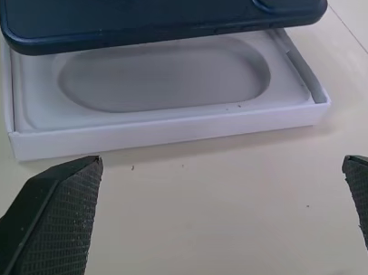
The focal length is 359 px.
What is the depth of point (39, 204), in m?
0.068
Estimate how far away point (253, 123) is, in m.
0.214
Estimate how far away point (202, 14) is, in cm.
17.0
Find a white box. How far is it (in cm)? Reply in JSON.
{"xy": [169, 121], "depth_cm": 19.1}
